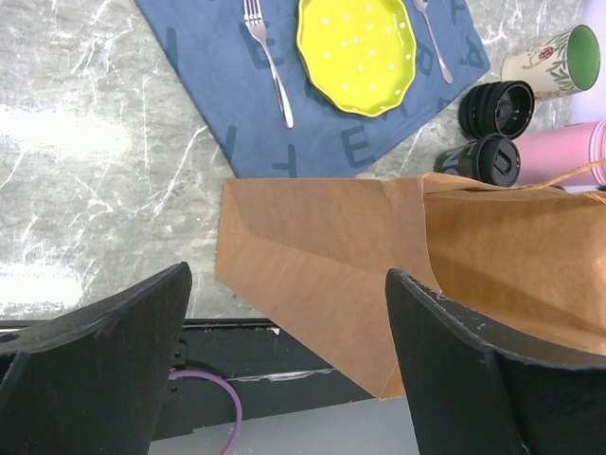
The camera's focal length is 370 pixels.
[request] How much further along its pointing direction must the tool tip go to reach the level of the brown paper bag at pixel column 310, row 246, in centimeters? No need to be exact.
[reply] 9
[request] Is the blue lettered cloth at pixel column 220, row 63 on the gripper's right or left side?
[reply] left
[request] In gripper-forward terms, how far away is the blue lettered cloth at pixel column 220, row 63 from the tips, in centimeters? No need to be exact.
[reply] 34
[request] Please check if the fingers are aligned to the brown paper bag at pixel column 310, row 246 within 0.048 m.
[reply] no
